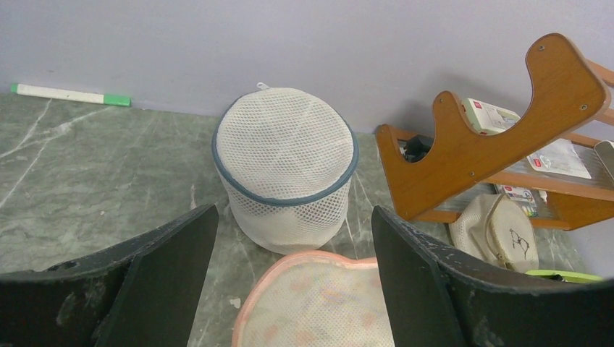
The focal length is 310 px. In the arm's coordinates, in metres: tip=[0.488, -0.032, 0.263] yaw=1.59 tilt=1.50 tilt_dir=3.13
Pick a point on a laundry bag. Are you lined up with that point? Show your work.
Laundry bag: pixel (284, 144)
Where the gripper would land if it went straight down: (213, 311)
Offset right in the image: about 0.035 m
Offset up in the image: about 0.162 m
Image right, in the arm's axes = (cos(yaw), sin(yaw)) = (cos(1.59), sin(1.59)) = (-0.019, 1.000)
Image up, in the arm's axes = (-sin(yaw), cos(yaw)) = (-1.000, -0.019)
Move = offset right * image right + offset up * image up = 0.035 * (-0.019, 1.000) + 0.162 * (-1.000, -0.019) = (-0.163, 0.032) m
Target = tip + move = (0.488, -0.032) + (-0.163, 0.032) = (0.325, 0.000) m
Length of the move = sqrt((-0.163)^2 + 0.032^2) = 0.166 m
Lined up (within 0.02 m)? 0.166 >= 0.02, so no
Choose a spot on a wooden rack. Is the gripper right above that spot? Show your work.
Wooden rack: pixel (470, 158)
Where the gripper would land if it went straight down: (213, 311)
Offset right in the image: about 0.275 m
Offset up in the image: about 0.182 m
Image right, in the arm's axes = (cos(yaw), sin(yaw)) = (cos(1.59), sin(1.59)) = (-0.019, 1.000)
Image up, in the arm's axes = (-sin(yaw), cos(yaw)) = (-1.000, -0.019)
Move = offset right * image right + offset up * image up = 0.275 * (-0.019, 1.000) + 0.182 * (-1.000, -0.019) = (-0.187, 0.272) m
Target = tip + move = (0.488, -0.032) + (-0.187, 0.272) = (0.301, 0.240) m
Length of the move = sqrt((-0.187)^2 + 0.272^2) = 0.330 m
Lined up (within 0.02 m)? 0.330 >= 0.02, so no
